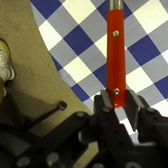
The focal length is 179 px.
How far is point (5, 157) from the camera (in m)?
0.936
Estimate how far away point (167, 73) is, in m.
0.329
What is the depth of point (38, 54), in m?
1.243
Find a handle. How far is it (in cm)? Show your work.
Position in the image: (116, 52)
Opposite edges: (116, 9), (116, 107)
Span in the image = 107 - 9 = 98 px
Actual span ≈ 9.0 cm
Distance from the camera = focal length * actual span / span in the image = 179 * 9.0 / 98 = 16.4 cm
